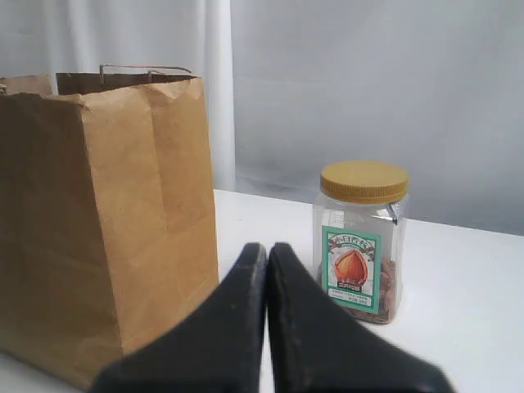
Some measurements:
The distance from the fingertips to the bag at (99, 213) is 20.9 centimeters.
The jar lies roughly 32.0 centimeters from the fingertips.
